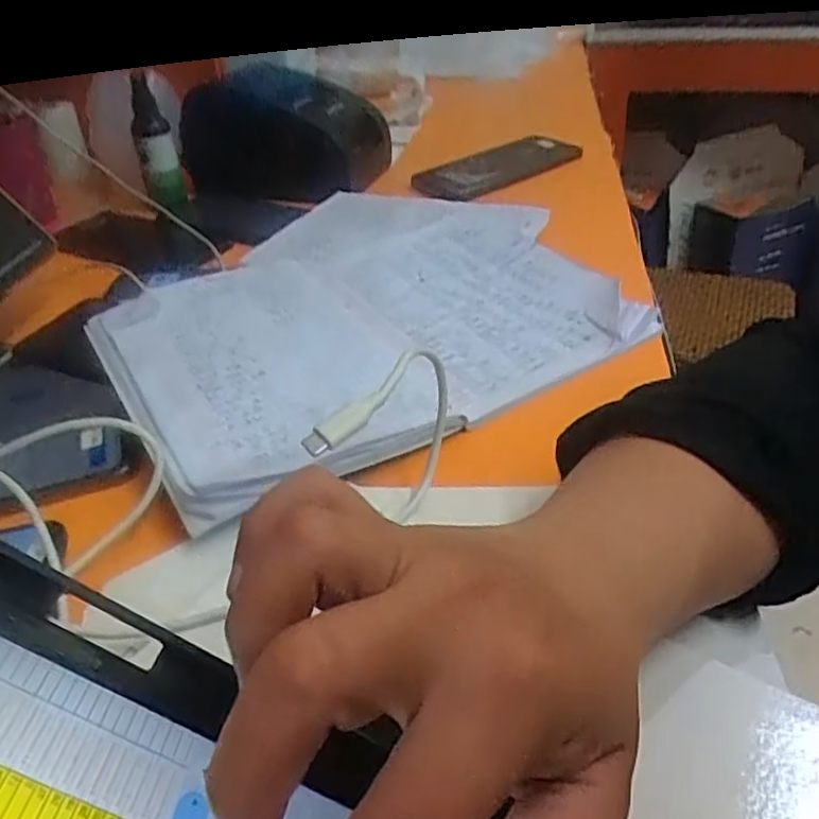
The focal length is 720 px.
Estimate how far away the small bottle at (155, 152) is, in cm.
71.5
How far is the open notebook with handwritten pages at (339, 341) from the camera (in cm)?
51.6
